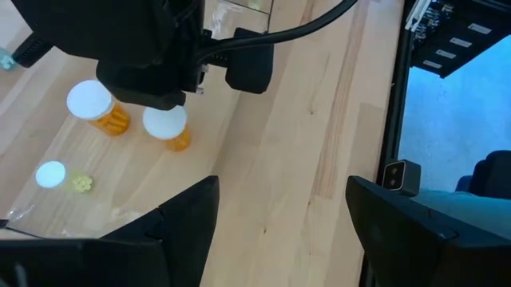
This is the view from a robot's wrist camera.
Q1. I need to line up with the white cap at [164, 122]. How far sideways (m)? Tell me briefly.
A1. It comes to 0.111 m left.

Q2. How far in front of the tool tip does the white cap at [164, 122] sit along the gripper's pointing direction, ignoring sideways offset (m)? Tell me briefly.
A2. The white cap at [164, 122]: 0.171 m.

